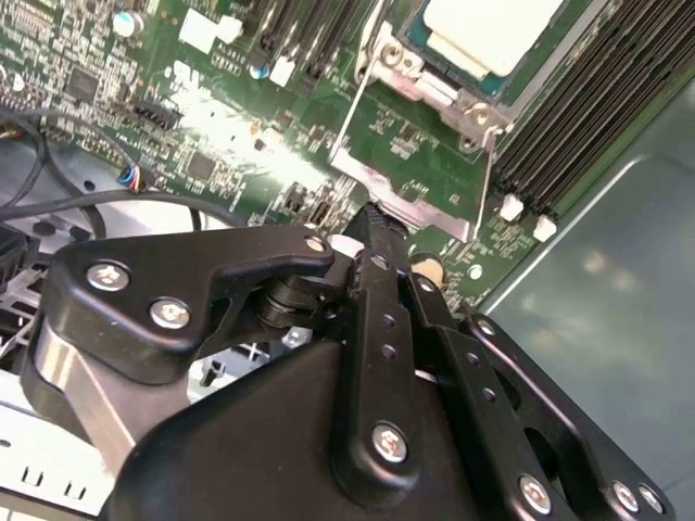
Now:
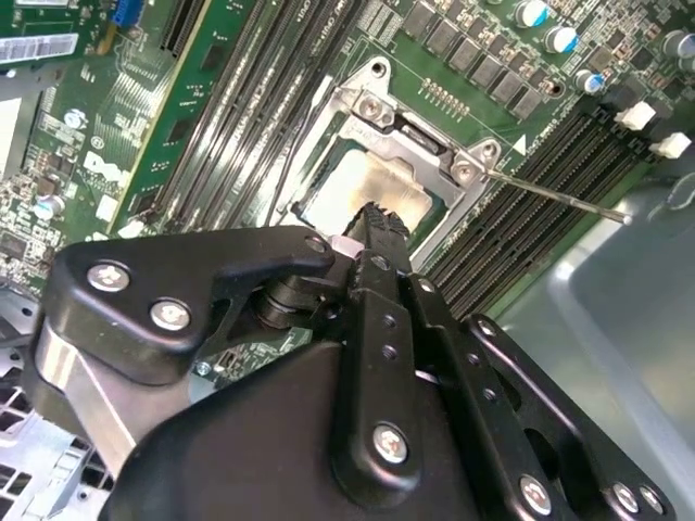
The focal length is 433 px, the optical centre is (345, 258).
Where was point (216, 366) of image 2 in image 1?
hidden
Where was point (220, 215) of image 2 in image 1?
[321, 27]
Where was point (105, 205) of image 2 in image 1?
[190, 23]
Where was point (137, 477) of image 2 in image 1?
on the gripper
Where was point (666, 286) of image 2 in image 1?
out of view
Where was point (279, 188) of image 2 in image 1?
out of view
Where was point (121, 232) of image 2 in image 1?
[210, 49]
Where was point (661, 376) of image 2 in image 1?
out of view
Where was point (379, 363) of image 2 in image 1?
on the gripper
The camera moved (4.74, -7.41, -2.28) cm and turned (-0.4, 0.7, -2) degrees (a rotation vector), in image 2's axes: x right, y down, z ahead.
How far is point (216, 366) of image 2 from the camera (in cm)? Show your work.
Match in image 1: hidden, so can't triangulate
Depth by eye ≈ 24.2 cm
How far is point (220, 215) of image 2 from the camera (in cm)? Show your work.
Match in image 1: (321, 27)
Lens distortion: small
Without the rotation = (321, 27) rotated by (0.4, -0.7, 2) degrees = (324, 22)
Parallax in y = 22 − 215 = -193 px
Pixels from centre = 22 − 258 = -236 px
Depth = (focal length × move down − pixels from centre × move ahead) / parallax = (433 × (-7.41) − (-236) × (-2.28)) / (-193) = (-3208.53 − 538.08) / (-193) = -3746.61 / (-193) = 19.4 cm
